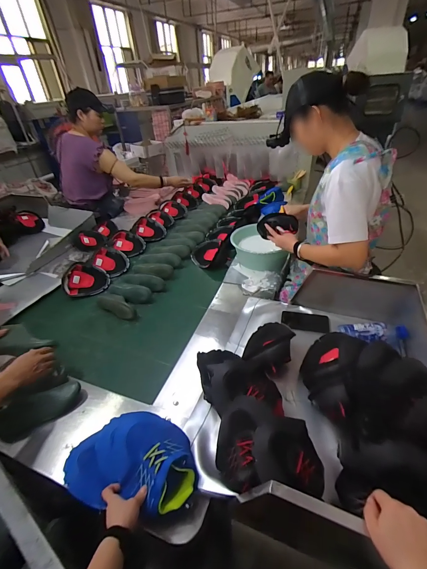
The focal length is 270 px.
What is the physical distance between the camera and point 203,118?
2.288 metres

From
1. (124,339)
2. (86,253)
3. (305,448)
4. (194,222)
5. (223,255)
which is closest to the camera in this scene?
(305,448)

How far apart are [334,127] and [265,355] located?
2.476 feet

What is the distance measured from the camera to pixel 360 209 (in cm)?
81.6

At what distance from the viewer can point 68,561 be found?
61.1 cm

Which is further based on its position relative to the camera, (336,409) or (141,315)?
(141,315)

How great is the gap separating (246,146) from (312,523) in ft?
7.797

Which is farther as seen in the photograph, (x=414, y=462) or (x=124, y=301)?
(x=124, y=301)

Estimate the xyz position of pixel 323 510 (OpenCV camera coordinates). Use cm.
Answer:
(17.1, 35.3, 42.7)

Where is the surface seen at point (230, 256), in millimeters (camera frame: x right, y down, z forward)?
(87, -148, 1433)

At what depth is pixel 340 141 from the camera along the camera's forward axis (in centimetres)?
89.0

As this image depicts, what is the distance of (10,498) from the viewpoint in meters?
0.549

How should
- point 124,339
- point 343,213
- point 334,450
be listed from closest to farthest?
1. point 334,450
2. point 343,213
3. point 124,339

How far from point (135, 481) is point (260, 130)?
2295 mm

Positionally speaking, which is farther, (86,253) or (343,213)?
(86,253)

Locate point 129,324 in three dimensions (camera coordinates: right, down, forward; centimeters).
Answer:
(-34.5, 16.6, 112.9)

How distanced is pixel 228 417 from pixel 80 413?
47.7cm

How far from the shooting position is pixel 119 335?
1.080 metres

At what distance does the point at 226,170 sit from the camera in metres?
2.419

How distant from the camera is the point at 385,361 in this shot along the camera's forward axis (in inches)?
24.96

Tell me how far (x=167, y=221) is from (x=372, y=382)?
5.128 ft

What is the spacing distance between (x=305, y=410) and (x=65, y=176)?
5.927 feet

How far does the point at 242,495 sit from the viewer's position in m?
0.550
